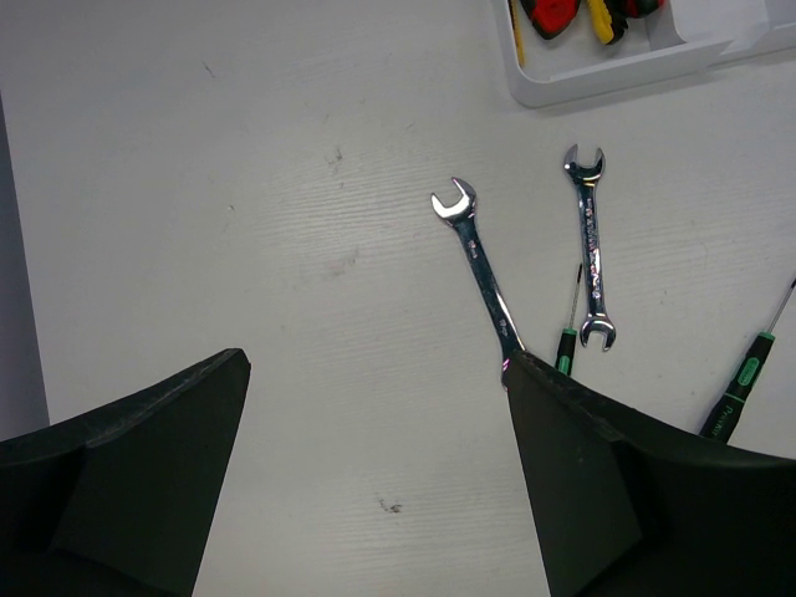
Prompt: To drag the wrench at <585, 177> toward the centre of the photo, which way should it be pulled, right or left?
A. left
B. right
Response: A

Prompt: If I put my fingers on the right side of the wrench at <585, 177>, from the camera's view, are they between the wrench at <585, 177> and the black-green screwdriver at <725, 416>?
A. yes
B. no
Response: A

